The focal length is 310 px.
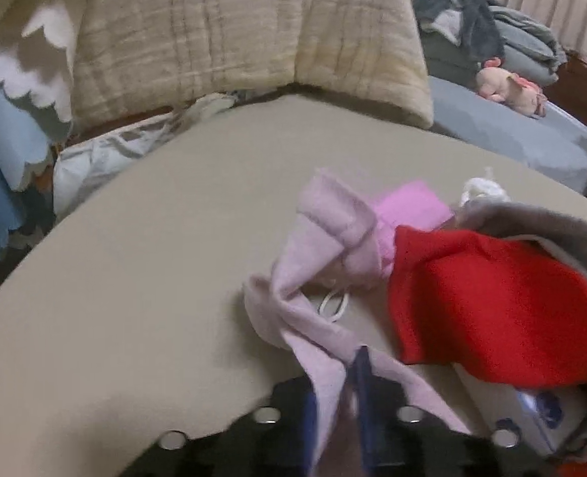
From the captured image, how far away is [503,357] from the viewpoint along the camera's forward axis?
0.093 metres

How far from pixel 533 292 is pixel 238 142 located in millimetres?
264

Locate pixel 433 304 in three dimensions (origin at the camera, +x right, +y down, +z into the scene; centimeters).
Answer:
(6.2, 2.9, 12.6)

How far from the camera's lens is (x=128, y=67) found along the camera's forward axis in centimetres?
25.7

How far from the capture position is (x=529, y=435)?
0.076 meters

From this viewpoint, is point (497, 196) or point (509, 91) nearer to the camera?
point (497, 196)

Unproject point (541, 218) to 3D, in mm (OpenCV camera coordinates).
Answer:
(122, -15, 118)

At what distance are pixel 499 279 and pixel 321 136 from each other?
228 millimetres

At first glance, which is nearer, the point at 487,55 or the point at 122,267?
the point at 122,267

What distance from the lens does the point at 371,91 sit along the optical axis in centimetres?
34.1

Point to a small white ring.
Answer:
(334,306)

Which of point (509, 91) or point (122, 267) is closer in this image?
point (122, 267)

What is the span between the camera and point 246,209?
0.209m

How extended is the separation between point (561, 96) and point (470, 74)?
1.434 meters

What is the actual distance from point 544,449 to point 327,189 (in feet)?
0.438

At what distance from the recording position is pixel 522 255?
117 mm

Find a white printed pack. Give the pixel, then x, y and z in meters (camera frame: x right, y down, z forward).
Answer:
(533, 412), at (0.092, 0.066, 0.078)

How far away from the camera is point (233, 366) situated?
0.128 m

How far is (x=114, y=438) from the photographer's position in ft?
0.318

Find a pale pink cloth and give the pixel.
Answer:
[306,306]
